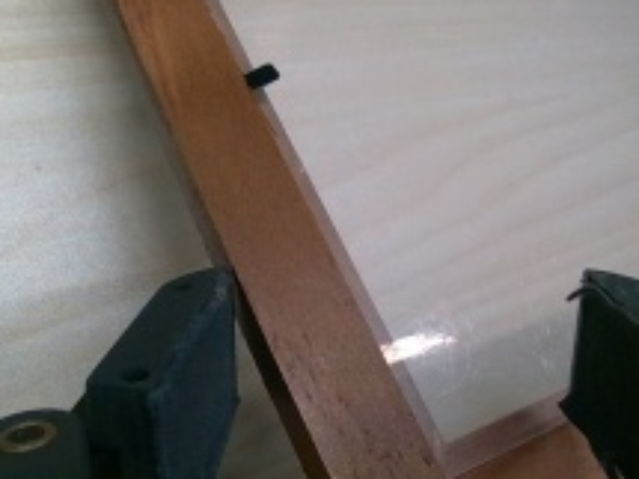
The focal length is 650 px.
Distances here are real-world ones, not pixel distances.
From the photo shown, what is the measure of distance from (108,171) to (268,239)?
52mm

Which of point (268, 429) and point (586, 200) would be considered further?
point (586, 200)

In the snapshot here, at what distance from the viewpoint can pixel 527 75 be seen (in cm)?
20.7

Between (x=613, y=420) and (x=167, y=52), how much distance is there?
0.321 feet

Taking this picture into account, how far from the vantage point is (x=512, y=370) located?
6.30 inches

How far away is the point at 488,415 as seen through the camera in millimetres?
152

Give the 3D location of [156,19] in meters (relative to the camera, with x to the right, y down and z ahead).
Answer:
(-0.031, -0.041, 0.127)

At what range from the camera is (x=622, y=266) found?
191 mm

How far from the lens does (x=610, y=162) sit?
20.7cm

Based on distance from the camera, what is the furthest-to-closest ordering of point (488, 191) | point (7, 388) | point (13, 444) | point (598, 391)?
point (488, 191) → point (7, 388) → point (598, 391) → point (13, 444)

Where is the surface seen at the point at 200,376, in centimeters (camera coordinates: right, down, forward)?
(-1.4, 1.6, 7.6)

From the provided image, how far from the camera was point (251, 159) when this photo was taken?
11.5cm

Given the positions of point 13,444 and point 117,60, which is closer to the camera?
point 13,444

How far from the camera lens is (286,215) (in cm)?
11.1

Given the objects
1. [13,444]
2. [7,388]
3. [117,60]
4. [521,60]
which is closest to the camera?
[13,444]

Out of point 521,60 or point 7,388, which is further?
point 521,60

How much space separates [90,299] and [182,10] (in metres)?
0.059

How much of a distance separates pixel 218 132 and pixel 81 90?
47 mm

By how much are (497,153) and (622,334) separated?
0.382 feet

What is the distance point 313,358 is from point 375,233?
0.068m

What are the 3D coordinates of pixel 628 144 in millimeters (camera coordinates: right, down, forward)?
(104, -32, 215)

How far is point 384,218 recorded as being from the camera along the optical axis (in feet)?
0.535

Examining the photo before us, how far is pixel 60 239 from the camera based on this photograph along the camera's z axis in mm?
131
